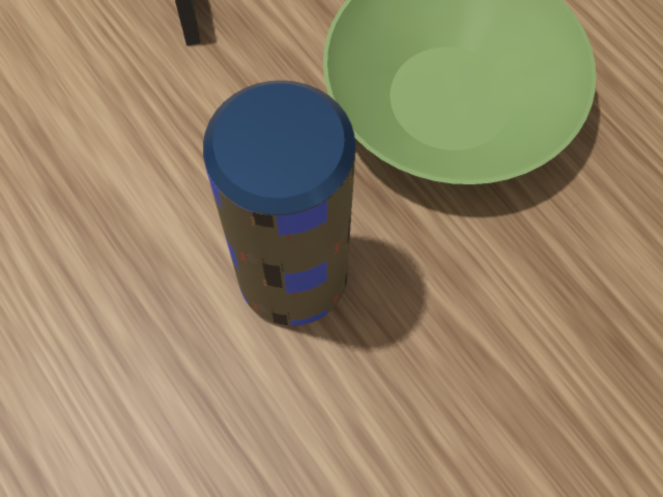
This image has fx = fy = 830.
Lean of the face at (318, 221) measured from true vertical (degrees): 0 deg
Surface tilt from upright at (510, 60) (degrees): 53 deg
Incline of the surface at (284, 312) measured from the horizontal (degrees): 90 deg
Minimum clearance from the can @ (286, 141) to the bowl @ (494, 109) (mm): 36 mm
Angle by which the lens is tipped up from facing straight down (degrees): 23 deg
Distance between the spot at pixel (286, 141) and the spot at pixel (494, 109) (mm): 192 mm
